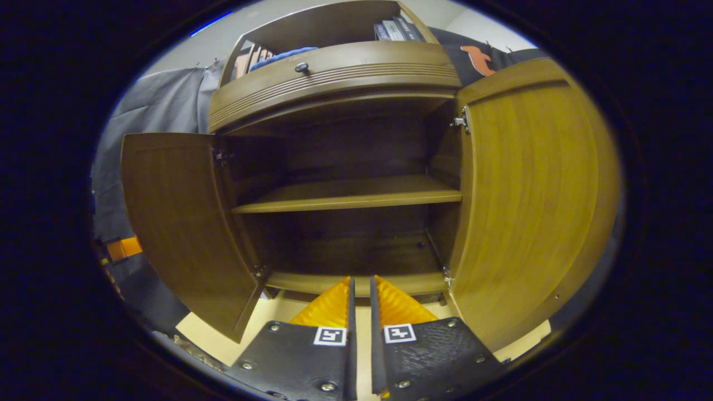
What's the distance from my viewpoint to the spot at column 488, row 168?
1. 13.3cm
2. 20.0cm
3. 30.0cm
2
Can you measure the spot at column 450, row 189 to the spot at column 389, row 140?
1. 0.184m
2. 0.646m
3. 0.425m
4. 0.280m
4
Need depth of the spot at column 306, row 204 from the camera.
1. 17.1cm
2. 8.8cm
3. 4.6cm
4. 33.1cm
4
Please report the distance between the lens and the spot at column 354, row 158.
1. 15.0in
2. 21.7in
2
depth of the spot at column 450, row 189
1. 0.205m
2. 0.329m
2
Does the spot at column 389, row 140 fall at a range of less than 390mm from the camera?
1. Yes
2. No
2
